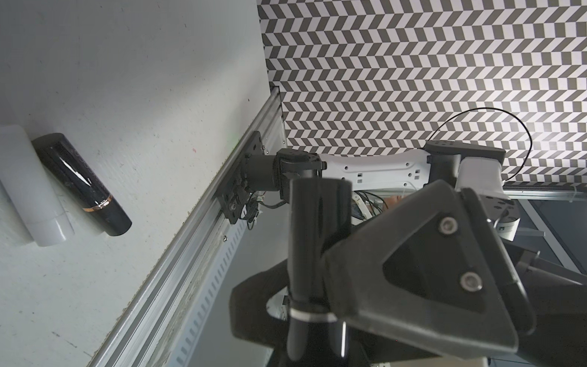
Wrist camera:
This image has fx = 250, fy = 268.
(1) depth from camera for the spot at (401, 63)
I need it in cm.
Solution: Around 62.4 cm.
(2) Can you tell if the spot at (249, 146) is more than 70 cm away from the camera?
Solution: no
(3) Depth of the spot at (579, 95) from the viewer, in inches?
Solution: I'd estimate 22.5 in.
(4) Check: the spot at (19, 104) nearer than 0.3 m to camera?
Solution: yes
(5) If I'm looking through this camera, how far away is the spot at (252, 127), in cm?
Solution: Close to 55.6 cm.
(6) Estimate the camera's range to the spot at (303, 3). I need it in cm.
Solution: I'd estimate 60.2 cm.
